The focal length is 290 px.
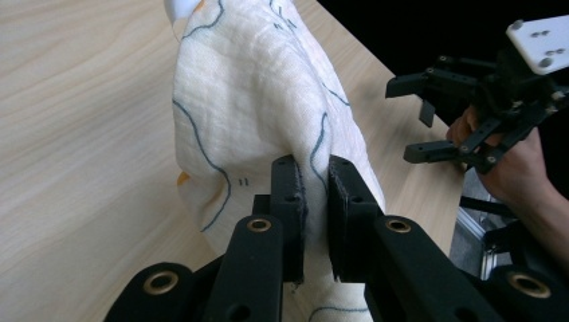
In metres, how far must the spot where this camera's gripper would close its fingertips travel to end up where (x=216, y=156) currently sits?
0.038

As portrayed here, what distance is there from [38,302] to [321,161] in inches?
6.43

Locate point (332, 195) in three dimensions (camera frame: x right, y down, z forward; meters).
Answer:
(0.014, 0.010, 0.088)

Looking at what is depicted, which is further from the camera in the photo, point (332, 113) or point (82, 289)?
point (82, 289)

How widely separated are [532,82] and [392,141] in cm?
13.4

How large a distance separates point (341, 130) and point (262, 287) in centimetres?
7.5

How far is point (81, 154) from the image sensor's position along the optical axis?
18.5 cm

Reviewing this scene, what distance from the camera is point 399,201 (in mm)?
299

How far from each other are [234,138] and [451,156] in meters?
0.233

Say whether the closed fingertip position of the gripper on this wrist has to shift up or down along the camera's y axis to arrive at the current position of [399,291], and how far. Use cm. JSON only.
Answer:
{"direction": "down", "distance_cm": 1.8}

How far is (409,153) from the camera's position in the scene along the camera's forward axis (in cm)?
26.8

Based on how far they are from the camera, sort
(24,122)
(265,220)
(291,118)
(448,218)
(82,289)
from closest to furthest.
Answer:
1. (265,220)
2. (291,118)
3. (82,289)
4. (24,122)
5. (448,218)

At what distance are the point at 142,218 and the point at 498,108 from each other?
11.96 inches

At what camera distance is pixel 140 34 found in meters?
0.244

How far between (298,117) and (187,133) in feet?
0.150

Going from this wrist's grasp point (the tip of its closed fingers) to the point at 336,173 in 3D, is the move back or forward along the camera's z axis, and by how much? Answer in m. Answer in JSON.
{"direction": "back", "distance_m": 0.025}

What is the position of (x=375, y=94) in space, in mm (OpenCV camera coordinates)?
(112, -83, 362)

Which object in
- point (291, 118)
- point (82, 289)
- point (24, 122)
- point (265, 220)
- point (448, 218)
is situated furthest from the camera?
point (448, 218)

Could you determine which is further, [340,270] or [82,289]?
[82,289]

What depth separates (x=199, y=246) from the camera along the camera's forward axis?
19.3cm

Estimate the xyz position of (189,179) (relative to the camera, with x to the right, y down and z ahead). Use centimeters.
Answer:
(-4.5, 0.8, 13.8)

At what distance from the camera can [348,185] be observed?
8.2 centimetres

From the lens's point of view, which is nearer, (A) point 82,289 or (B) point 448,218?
(A) point 82,289

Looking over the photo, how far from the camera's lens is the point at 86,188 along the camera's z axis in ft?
0.583

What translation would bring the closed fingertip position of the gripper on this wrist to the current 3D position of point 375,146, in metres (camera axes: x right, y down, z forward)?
(0.090, -0.023, 0.206)

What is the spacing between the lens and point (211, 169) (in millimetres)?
119

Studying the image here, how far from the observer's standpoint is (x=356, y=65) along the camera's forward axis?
0.372 m
